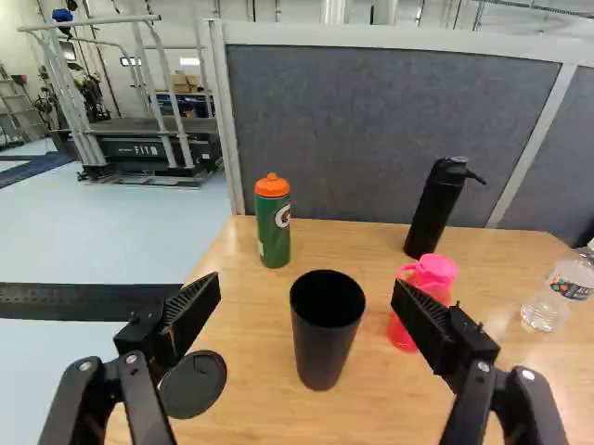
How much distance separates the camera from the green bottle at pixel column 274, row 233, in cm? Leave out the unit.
47.7
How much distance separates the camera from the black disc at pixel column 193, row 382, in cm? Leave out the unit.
32.2
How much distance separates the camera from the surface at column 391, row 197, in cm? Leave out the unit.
71.1
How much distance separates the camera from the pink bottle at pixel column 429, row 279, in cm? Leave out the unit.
29.7
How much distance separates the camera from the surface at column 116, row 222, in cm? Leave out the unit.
197.6
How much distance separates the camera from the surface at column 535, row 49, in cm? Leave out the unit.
49.3
